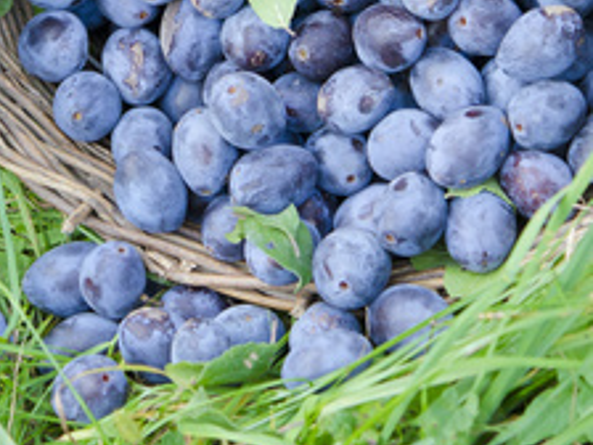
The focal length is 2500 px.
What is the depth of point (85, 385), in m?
1.11
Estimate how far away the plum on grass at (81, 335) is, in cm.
113.7
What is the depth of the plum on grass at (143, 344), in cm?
111.6
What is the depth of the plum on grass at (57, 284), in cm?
115.0
